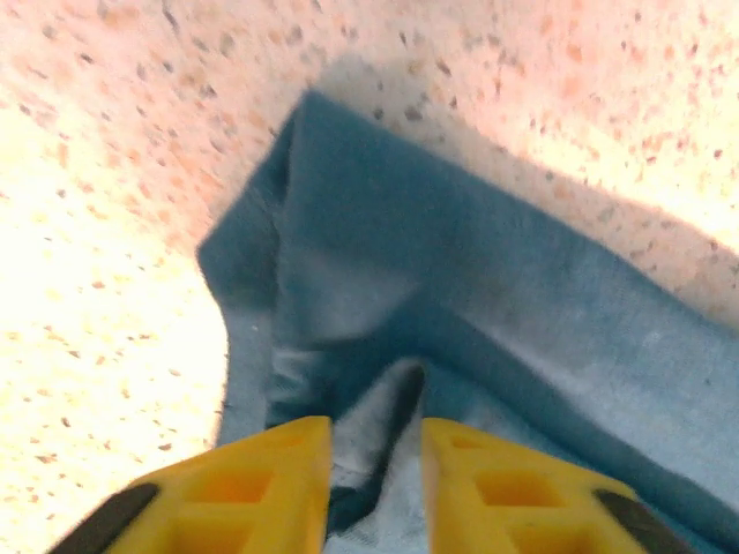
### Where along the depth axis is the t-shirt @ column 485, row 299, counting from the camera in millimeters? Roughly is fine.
106 millimetres

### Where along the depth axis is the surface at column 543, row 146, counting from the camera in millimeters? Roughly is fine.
104 millimetres

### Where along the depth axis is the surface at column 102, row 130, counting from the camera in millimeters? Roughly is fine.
102 millimetres

